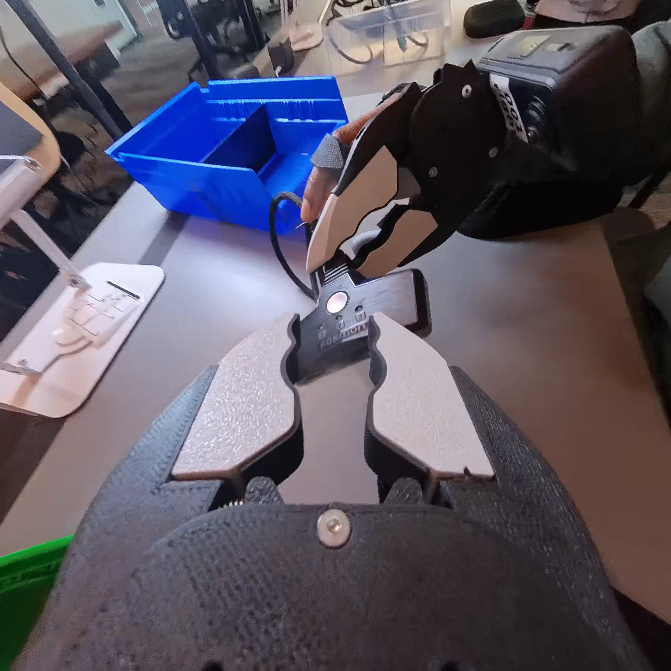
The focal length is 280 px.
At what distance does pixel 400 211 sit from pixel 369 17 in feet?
2.55

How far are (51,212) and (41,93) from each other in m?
0.68

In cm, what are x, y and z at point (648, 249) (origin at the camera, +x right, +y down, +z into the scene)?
(31.5, -8.6, 28.3)

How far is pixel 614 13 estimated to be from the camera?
27.43 inches

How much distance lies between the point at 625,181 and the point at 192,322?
1.685ft

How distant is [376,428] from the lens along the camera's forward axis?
0.07 meters

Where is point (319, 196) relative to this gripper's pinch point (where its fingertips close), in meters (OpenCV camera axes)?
(-0.011, -0.093, 0.062)

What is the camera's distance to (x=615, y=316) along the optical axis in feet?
0.84

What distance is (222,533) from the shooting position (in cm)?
4.9

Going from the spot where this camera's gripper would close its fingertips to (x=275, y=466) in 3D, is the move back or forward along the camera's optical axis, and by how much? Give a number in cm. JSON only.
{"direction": "back", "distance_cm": 7.4}

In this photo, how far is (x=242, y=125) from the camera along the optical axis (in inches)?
17.00

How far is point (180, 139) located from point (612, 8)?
104.3 centimetres

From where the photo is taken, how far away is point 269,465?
68 millimetres

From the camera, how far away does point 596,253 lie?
0.961 ft

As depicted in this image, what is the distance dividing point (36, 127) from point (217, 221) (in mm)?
205

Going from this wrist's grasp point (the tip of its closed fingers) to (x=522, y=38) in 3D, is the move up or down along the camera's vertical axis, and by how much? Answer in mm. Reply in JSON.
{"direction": "up", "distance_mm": 141}

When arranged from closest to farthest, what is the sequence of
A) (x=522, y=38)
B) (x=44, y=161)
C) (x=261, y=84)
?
(x=522, y=38)
(x=44, y=161)
(x=261, y=84)

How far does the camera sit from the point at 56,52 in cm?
49.4

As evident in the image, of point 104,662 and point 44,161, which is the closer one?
point 104,662

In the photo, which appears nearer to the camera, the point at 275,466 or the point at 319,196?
the point at 275,466

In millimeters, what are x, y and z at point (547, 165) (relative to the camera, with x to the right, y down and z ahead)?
(219, -175, 291)

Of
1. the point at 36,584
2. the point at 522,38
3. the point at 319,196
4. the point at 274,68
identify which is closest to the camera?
the point at 522,38

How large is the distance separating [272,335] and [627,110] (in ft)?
0.51

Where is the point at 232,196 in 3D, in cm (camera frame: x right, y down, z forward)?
(-13.6, -18.3, 37.1)

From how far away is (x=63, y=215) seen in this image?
5.942ft

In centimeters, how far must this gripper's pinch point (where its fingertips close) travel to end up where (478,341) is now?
18.8

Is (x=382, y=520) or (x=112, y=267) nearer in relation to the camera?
(x=382, y=520)
